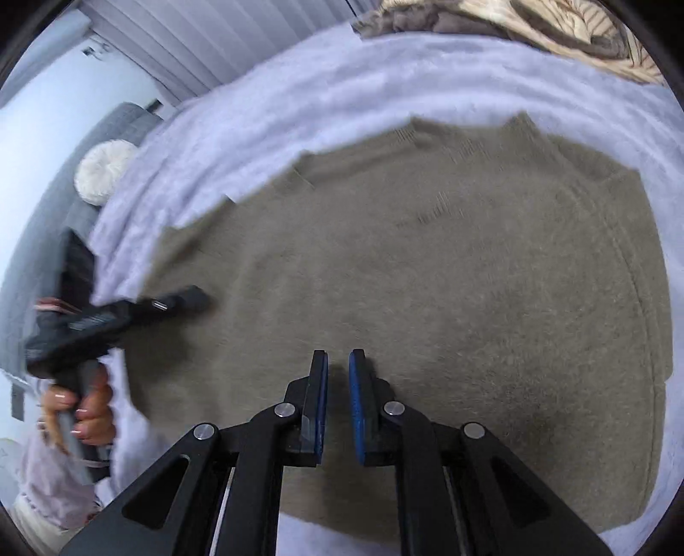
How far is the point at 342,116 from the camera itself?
0.892 ft

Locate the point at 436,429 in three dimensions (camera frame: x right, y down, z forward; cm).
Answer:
(3.2, 4.3, 7.1)

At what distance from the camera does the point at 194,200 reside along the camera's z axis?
40.7 centimetres

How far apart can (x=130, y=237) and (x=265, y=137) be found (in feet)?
1.525

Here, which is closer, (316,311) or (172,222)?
(316,311)

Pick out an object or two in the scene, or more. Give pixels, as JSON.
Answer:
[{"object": "round white cushion", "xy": [104, 170]}, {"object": "sweater", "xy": [449, 278]}]

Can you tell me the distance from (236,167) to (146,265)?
0.273 meters

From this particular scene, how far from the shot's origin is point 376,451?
6.4 cm

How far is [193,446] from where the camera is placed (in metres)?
0.056

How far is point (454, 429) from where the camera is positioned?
0.228ft

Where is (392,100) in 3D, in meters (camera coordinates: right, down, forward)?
(0.064, -0.214, 0.234)

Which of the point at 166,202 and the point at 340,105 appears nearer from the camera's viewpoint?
the point at 340,105

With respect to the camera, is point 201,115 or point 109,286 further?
point 201,115

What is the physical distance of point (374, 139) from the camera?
201 millimetres

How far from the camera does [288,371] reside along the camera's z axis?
150 millimetres

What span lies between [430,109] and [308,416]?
10.27 inches

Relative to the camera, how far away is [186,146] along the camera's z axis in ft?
2.254

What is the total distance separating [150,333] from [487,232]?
0.266 m
